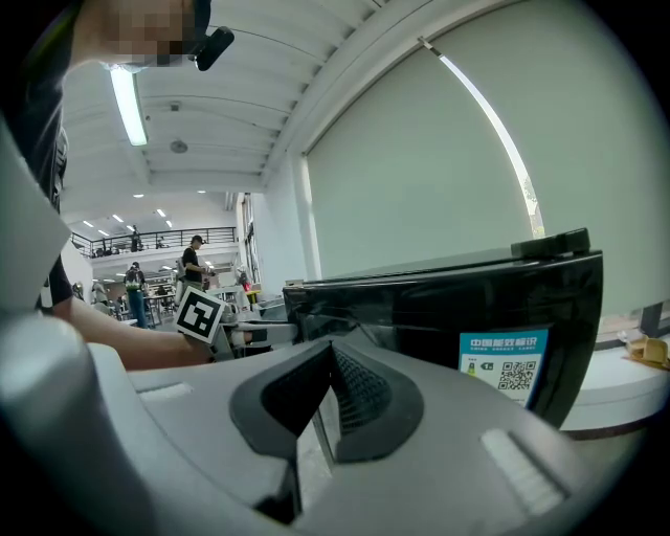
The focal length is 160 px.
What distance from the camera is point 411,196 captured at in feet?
3.301

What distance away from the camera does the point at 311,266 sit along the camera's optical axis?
1.790 meters

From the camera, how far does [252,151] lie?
2.053 meters

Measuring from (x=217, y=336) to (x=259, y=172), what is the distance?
3319mm

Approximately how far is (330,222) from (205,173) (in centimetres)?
251.5

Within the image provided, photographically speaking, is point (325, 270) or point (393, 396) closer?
point (393, 396)

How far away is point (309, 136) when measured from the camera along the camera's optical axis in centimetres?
169.9

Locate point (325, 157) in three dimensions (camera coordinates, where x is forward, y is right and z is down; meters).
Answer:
(1.666, -0.093, -1.259)

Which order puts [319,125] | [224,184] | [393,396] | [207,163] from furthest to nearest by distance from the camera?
[224,184] → [207,163] → [319,125] → [393,396]

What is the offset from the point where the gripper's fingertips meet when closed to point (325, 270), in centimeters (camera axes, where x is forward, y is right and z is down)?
(172.4, -8.5, 2.5)

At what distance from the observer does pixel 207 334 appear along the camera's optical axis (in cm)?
16.9

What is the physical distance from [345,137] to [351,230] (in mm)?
1005

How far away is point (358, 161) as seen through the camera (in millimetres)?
1316

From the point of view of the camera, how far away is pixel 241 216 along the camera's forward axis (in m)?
4.041

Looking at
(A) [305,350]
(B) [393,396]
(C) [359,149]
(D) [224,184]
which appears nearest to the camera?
(B) [393,396]

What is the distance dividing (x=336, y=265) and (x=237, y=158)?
2417mm

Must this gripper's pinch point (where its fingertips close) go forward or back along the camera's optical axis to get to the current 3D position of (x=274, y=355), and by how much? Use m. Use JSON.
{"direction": "back", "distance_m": 0.029}

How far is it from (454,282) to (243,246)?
4.732 m

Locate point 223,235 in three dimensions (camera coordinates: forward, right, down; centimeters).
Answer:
(405.0, -319.2, -84.5)

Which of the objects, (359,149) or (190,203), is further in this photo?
(190,203)

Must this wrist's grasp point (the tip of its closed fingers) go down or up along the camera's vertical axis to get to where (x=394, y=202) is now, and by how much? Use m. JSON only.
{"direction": "up", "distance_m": 0.522}

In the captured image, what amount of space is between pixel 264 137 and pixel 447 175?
2.410m

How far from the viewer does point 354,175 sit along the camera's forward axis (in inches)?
54.14

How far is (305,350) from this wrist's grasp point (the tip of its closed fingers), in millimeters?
23

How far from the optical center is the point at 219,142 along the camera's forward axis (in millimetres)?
1646

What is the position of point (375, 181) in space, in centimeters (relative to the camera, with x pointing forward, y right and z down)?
(121.7, 35.5, -69.1)

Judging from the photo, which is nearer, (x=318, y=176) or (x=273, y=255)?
(x=318, y=176)
